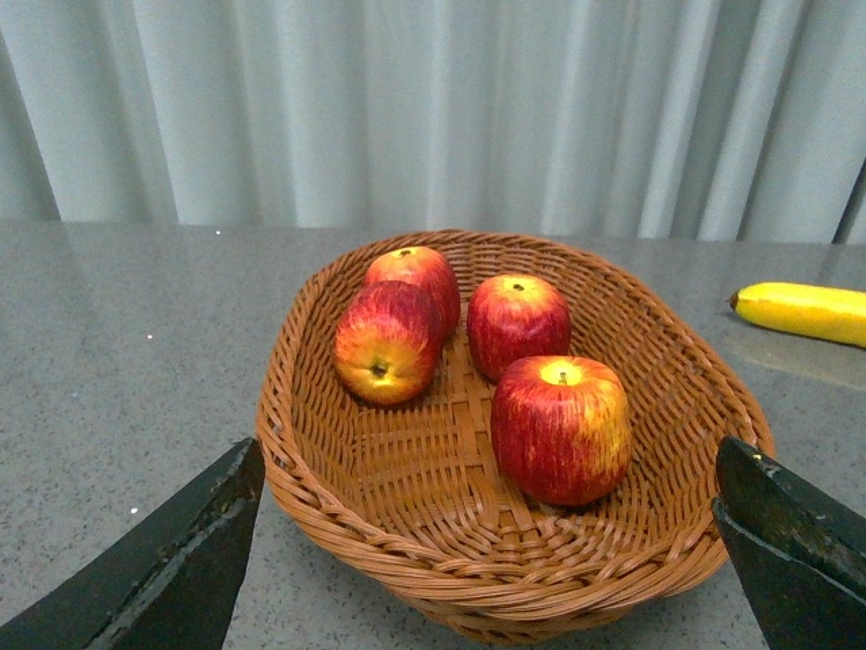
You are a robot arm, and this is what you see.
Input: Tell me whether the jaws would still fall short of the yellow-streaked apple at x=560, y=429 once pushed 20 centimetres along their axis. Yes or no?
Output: no
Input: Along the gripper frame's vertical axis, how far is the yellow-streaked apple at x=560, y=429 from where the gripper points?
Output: down 8.5 centimetres
